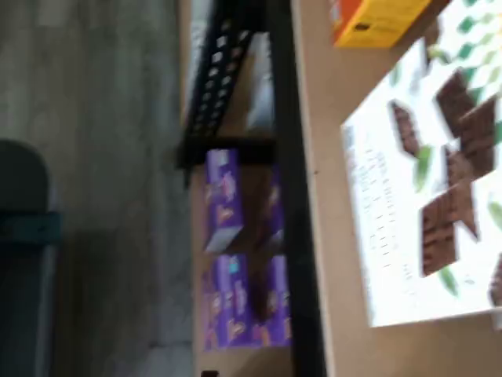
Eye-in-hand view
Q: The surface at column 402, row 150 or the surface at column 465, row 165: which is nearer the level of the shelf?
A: the surface at column 402, row 150
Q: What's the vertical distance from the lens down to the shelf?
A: 290 mm
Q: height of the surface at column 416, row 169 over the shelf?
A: 82 mm
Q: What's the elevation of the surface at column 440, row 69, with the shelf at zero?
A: 114 mm
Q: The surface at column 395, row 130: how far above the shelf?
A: 68 mm
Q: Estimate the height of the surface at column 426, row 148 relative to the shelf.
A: 93 mm
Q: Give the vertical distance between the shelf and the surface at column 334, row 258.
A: 0 mm
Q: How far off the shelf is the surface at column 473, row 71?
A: 134 mm
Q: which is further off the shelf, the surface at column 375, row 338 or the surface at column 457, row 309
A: the surface at column 457, row 309
